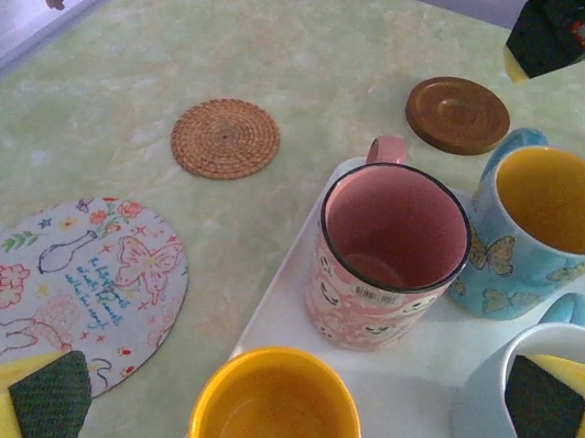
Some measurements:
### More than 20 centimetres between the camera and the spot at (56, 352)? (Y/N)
Y

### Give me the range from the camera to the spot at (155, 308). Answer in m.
Around 0.33 metres

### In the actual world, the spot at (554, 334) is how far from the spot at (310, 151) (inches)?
Around 11 inches

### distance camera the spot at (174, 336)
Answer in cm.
Around 33 centimetres

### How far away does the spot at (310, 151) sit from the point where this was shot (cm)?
Around 43 centimetres

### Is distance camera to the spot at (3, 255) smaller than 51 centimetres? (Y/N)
Y

